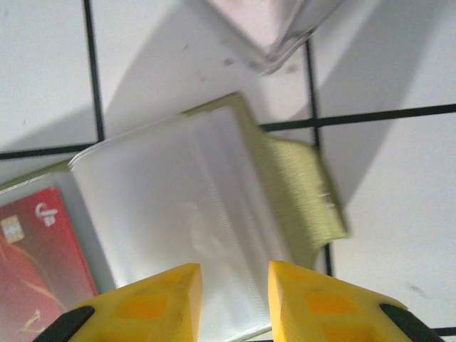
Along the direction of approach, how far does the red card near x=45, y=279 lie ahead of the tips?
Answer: The remaining forward travel before the fingers are even with the red card near x=45, y=279 is 2.4 cm.
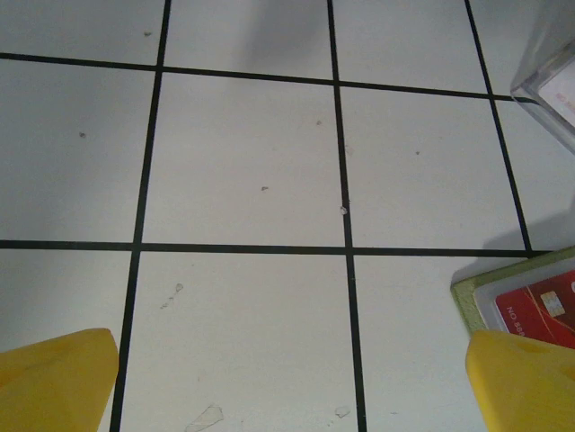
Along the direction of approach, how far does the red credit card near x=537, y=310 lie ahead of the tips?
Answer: The remaining forward travel before the fingers are even with the red credit card near x=537, y=310 is 6.0 cm.
